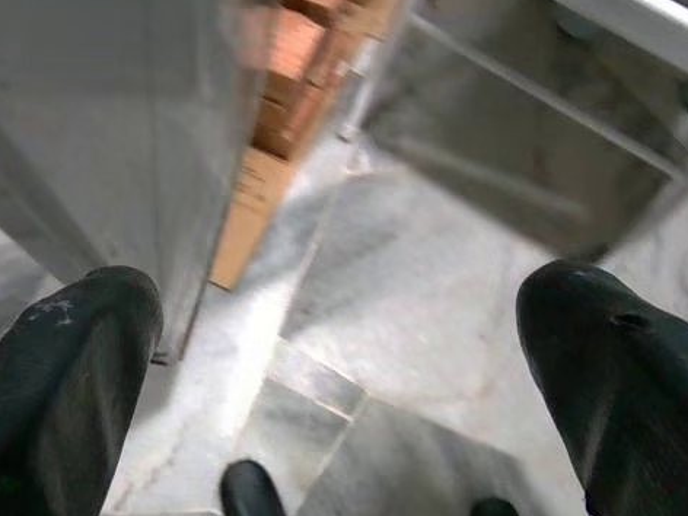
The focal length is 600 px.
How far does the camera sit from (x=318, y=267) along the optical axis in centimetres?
80.8

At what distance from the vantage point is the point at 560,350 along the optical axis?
0.297ft

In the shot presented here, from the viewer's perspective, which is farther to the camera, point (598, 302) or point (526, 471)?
point (526, 471)

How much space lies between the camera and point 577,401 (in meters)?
0.085

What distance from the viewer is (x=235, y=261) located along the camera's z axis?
789mm

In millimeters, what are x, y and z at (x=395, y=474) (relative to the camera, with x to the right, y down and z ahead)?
(63, 270, 735)

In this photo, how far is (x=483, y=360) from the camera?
2.624 feet

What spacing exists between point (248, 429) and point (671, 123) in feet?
2.609

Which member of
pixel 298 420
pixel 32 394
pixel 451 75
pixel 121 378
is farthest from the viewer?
pixel 451 75

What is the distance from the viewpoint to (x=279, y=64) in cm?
68.4

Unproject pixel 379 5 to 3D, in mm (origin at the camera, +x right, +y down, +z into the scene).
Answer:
(55, -401, 942)

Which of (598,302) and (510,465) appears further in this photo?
(510,465)

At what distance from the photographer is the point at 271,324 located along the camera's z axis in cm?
77.2

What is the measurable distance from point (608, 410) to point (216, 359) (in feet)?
2.319

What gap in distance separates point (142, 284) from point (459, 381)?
735 mm

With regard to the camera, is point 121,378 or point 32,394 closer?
point 32,394

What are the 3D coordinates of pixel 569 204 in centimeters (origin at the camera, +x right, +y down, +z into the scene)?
(33.1, -7.8, 89.5)

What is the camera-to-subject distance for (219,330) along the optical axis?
759mm

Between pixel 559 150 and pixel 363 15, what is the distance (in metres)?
0.367

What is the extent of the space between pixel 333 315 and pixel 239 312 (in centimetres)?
12.4

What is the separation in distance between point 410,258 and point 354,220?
9.4 centimetres

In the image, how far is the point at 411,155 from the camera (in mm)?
882

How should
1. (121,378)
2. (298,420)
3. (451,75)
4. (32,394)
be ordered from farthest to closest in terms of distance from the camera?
(451,75) → (298,420) → (121,378) → (32,394)
